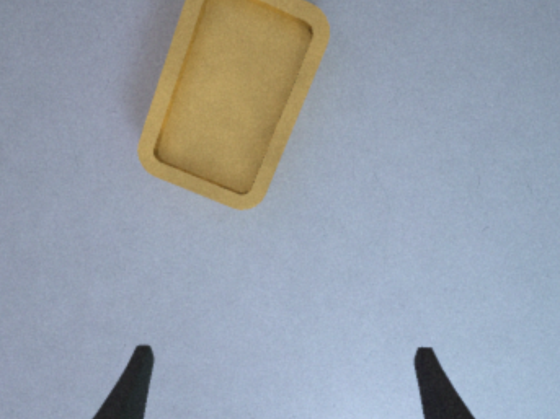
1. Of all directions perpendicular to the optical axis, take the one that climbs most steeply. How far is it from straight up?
80°.
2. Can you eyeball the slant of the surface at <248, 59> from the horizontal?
0°.
